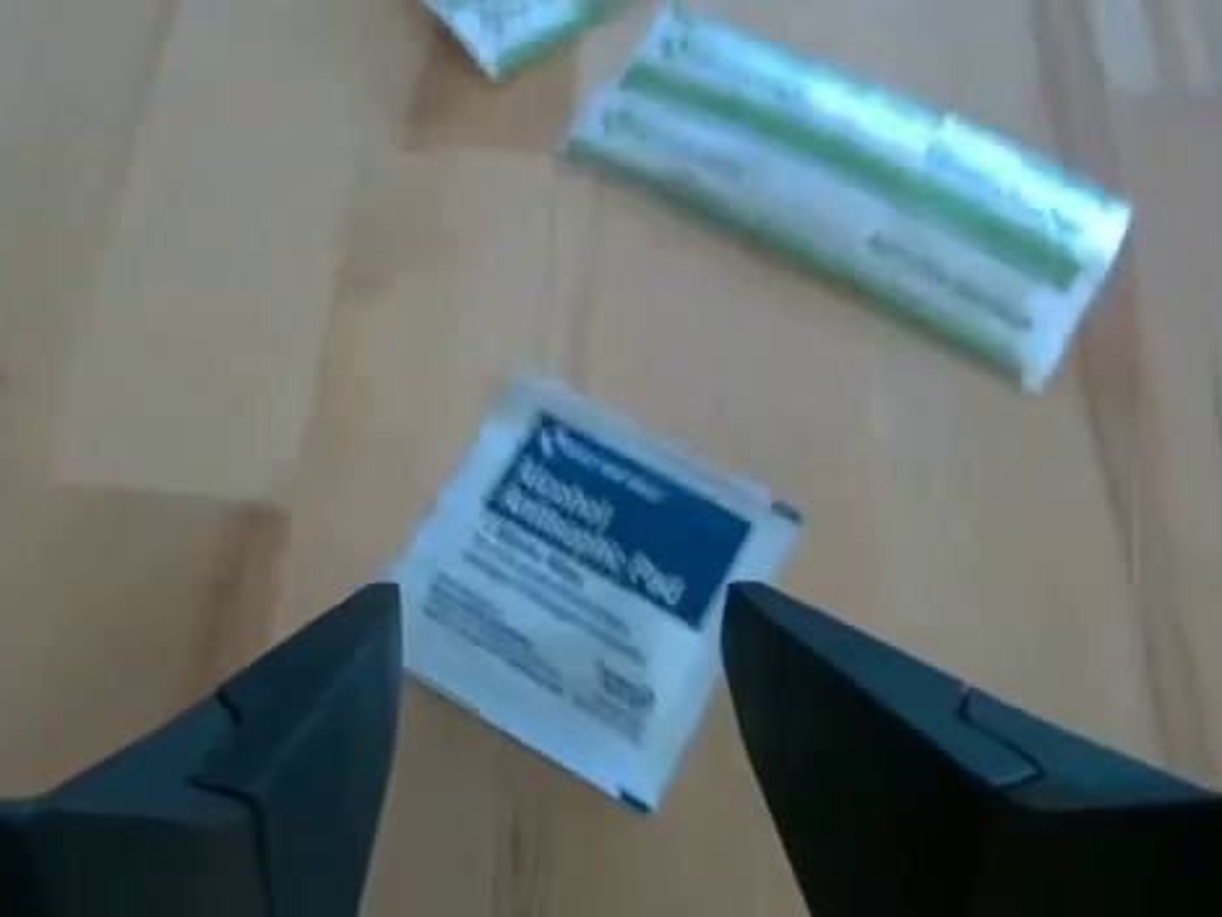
Q1. hey, quick one: which side does the green strip need to scoot toward to be centred horizontally in the picture?
[A] left
[B] right
A1. A

Q2. From the green strip at x=863, y=173 to the white-and-blue square packet at x=582, y=587: what is the 3D move in camera-relative left/right, up/down and forward/back?
[A] right by 0.050 m / up by 0.067 m / back by 0.020 m
[B] left by 0.050 m / up by 0.067 m / back by 0.020 m
[C] left by 0.050 m / down by 0.067 m / back by 0.020 m
[D] right by 0.050 m / down by 0.067 m / back by 0.020 m
A2. C

